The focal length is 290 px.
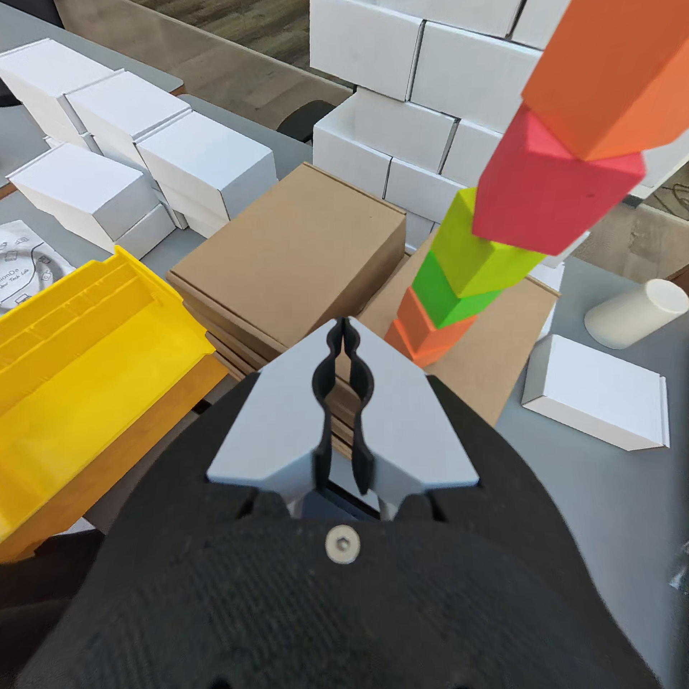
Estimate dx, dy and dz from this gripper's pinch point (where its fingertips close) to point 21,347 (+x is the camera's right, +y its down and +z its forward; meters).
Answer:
(-0.403, 0.019, 0.208)

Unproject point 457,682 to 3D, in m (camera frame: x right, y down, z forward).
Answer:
(0.014, 0.043, 0.037)

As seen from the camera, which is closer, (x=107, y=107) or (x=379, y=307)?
(x=379, y=307)

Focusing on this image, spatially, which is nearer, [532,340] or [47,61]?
[532,340]

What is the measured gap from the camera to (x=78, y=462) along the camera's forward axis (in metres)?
0.362

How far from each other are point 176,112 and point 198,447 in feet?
1.804

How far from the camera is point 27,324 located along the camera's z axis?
35.5 centimetres

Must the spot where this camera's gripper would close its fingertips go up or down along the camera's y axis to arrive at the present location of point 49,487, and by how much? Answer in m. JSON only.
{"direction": "down", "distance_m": 0.187}

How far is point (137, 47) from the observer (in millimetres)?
2262

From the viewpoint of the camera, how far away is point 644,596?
1.112 feet

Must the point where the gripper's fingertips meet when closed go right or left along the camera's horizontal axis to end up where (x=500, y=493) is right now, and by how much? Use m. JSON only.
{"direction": "right", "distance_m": 0.033}

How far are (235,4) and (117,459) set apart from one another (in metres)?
4.167

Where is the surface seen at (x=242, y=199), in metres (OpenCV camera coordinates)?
(-0.142, -0.202, 0.403)

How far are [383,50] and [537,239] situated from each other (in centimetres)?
28.2

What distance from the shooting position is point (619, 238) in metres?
1.676

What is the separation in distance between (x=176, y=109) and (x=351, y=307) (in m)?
0.454

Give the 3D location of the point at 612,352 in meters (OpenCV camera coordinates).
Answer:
(0.444, 0.013, 0.479)

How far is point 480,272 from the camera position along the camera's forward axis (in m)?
0.094

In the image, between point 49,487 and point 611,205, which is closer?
point 611,205

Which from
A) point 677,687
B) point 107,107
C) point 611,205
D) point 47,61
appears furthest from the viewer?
point 47,61

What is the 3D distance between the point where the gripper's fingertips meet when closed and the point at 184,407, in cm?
31.8

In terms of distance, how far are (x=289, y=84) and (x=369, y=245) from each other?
2.762 metres

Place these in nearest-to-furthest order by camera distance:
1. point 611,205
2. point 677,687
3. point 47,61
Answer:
point 611,205, point 677,687, point 47,61

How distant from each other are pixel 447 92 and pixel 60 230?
657 millimetres

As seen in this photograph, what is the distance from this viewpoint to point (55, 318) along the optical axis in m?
0.373

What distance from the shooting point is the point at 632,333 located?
44.7cm

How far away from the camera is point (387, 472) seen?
6.9cm
